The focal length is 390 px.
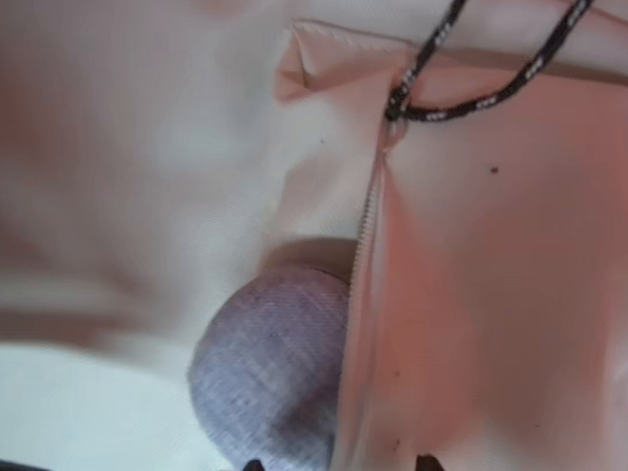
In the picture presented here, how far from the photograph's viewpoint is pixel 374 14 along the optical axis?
0.448ft

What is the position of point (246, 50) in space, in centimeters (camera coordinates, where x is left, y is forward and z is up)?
(2.3, 14.2, 6.0)

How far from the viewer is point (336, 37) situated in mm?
137

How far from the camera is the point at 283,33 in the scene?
0.14 meters

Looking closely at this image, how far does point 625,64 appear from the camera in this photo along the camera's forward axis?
5.46 inches

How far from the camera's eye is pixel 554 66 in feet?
0.46

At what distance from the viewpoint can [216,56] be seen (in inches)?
5.62

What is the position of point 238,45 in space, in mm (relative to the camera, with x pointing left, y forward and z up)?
(25, 142, 61)

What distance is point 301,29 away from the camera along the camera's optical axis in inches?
5.44

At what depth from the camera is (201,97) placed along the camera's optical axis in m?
0.14

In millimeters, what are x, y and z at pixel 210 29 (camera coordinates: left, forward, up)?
(35, 143, 66)

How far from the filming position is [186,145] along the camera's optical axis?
5.74 inches
